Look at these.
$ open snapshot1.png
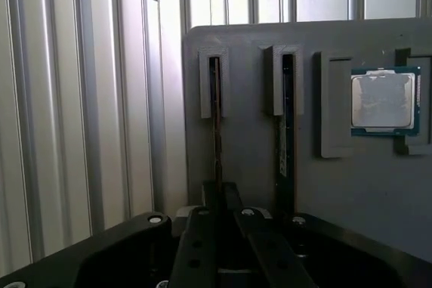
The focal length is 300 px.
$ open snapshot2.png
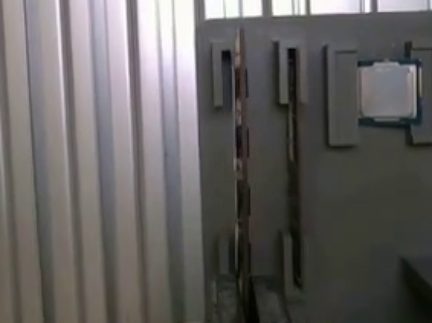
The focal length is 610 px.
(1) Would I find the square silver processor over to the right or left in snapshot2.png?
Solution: right
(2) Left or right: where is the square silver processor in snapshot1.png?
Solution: right
